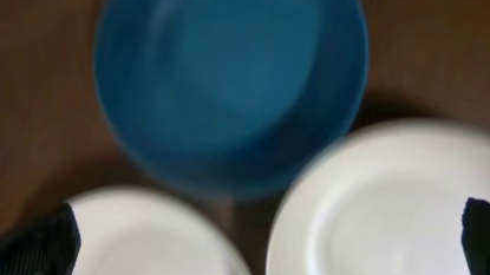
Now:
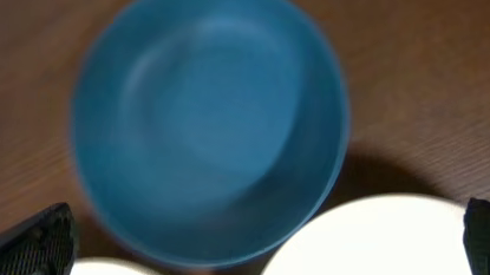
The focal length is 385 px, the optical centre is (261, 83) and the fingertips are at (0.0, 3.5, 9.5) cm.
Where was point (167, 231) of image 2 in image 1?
[190, 165]
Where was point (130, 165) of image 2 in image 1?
[153, 106]
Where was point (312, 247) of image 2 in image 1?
[329, 183]
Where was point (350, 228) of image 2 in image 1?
[365, 167]
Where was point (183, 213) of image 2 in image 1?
[204, 150]
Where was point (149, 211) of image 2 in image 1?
[172, 148]
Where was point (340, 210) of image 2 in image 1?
[358, 148]
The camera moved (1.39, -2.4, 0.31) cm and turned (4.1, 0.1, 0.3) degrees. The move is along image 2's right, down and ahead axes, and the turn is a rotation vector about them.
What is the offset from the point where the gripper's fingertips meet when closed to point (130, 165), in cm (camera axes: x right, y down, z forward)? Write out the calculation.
Match in image 1: (153, 106)
Lens distortion: small
With the camera's turn undone = (153, 106) rotated by (-4.1, -0.1, -0.3) degrees = (152, 134)
Shift in y = 134 − 165 = -31 px
Pixels from centre = 134 − 83 = 51 px
Depth = (focal length × move down − pixels from centre × move ahead) / shift = (385 × (-2.4) − 51 × 0.31) / (-31) = (-924 − 15.81) / (-31) = -939.81 / (-31) = 30.3 cm
Right of the camera = (x − centre x) × depth / focal length = (130 − 261) × 30.3 / 385 = -10.3 cm
Down from the camera = (y − centre y) × depth / focal length = (165 − 83) × 30.3 / 385 = 6.5 cm
From the fingertips = (right, down, depth) − fingertips = (-10.3, 6.5, 30.3) − (0.0, 3.5, 9.5) = (-10.3, 3.0, 20.8) cm
Would the fingertips close on that exact spot? no
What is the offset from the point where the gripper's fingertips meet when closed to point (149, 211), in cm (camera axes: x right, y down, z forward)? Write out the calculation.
Match in image 1: (172, 148)
Lens distortion: small
With the camera's turn undone = (172, 148) rotated by (-4.1, -0.1, -0.3) degrees = (170, 177)
Shift in y = 177 − 211 = -34 px
Pixels from centre = 177 − 83 = 94 px
Depth = (focal length × move down − pixels from centre × move ahead) / shift = (385 × (-2.4) − 94 × 0.31) / (-34) = (-924 − 29.14) / (-34) = -953.14 / (-34) = 28.0 cm
Right of the camera = (x − centre x) × depth / focal length = (149 − 261) × 28.0 / 385 = -8.1 cm
Down from the camera = (y − centre y) × depth / focal length = (211 − 83) × 28.0 / 385 = 9.3 cm
From the fingertips = (right, down, depth) − fingertips = (-8.1, 9.3, 28.0) − (0.0, 3.5, 9.5) = (-8.1, 5.8, 18.5) cm
Would the fingertips close on that exact spot? no
